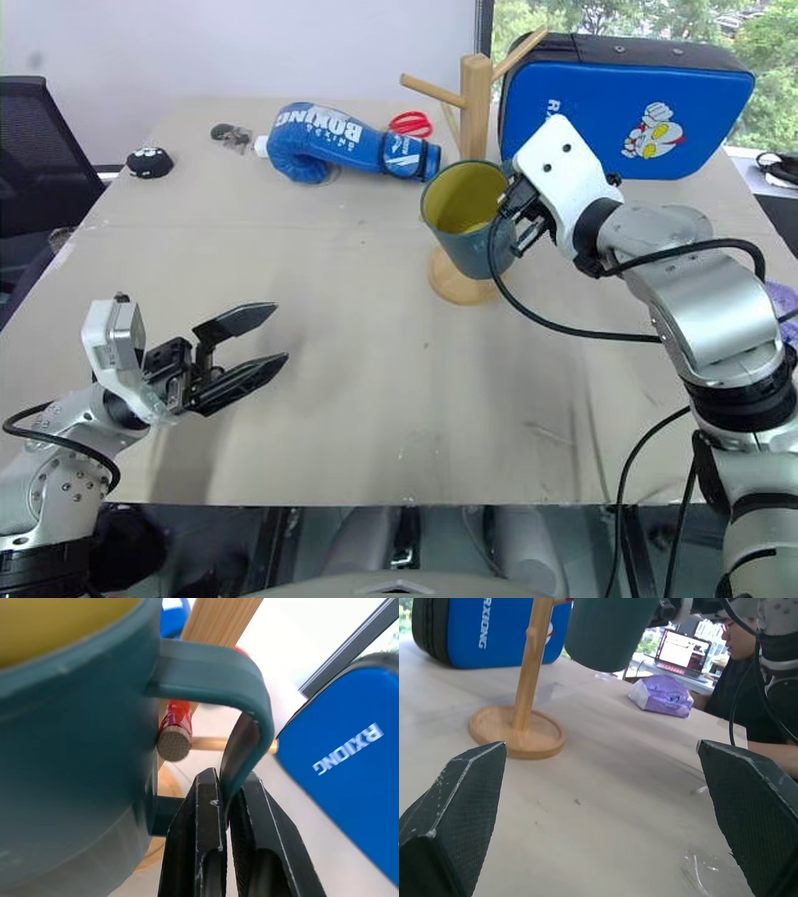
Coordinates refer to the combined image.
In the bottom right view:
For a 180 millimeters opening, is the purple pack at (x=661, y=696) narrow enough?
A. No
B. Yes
B. Yes
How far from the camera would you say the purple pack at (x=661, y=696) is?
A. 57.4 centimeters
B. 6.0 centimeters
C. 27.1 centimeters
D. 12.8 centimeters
A. 57.4 centimeters
